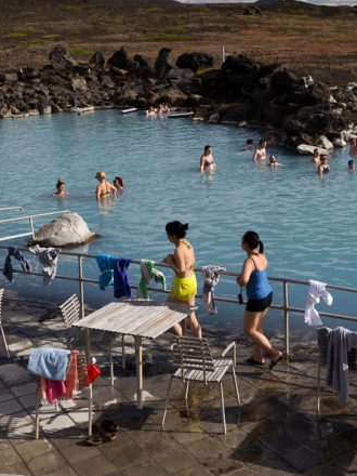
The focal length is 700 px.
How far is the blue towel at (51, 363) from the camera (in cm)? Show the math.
Opposite edges: (27, 363), (69, 363)
Real span ≈ 36.0 cm
Span in pixels = 69 − 27 = 42 px
Depth = focal length × real span / span in pixels = 700 × 36.0 / 42 = 600.0 cm
